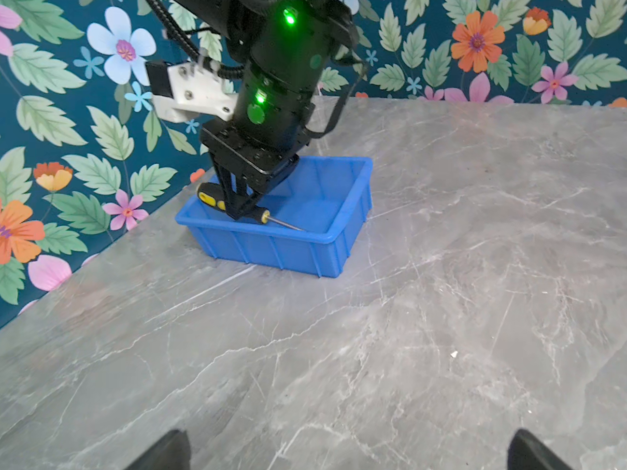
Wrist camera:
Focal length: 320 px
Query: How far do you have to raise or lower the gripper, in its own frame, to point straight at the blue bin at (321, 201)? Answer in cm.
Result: The gripper's vertical error to the blue bin at (321, 201), expressed in its own frame, is 3.8 centimeters down.
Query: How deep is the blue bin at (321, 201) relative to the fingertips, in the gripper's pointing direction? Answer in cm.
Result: The fingertips would draw level with the blue bin at (321, 201) after a forward move of 35.5 centimeters.
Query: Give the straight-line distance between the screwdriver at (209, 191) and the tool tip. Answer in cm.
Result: The screwdriver at (209, 191) lies roughly 31.8 centimeters from the fingertips.
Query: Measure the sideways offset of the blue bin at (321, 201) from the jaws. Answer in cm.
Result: The side-to-side move that centers the gripper on the blue bin at (321, 201) is 3.7 centimeters left.
